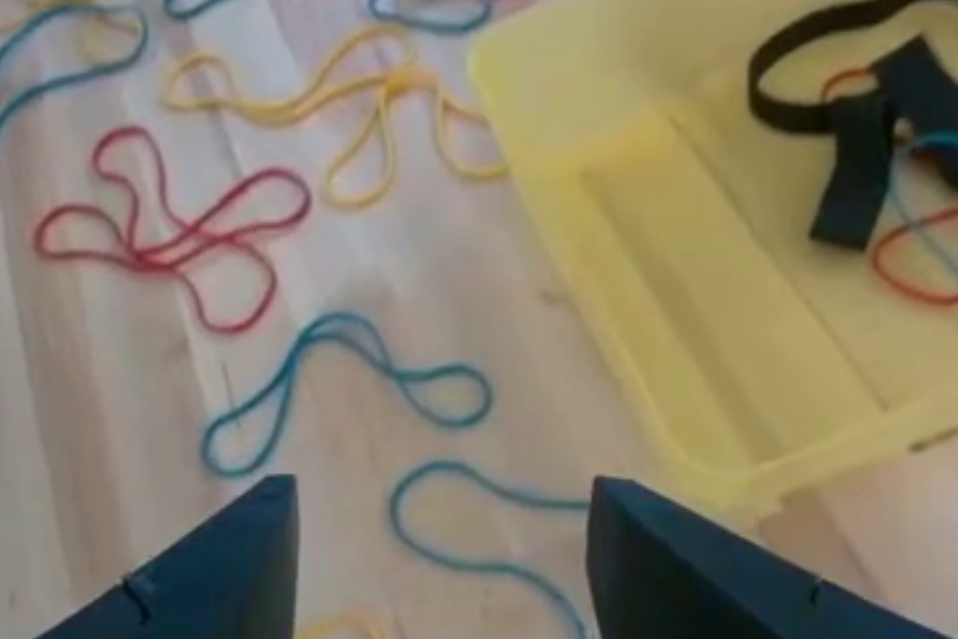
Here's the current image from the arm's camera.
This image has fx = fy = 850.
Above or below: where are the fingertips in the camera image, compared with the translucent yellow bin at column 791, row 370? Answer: Below
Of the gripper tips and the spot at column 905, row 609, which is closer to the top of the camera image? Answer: The gripper tips
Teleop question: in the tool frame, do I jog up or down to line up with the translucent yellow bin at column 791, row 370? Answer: Down
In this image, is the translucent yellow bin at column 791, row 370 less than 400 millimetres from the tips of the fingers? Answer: Yes
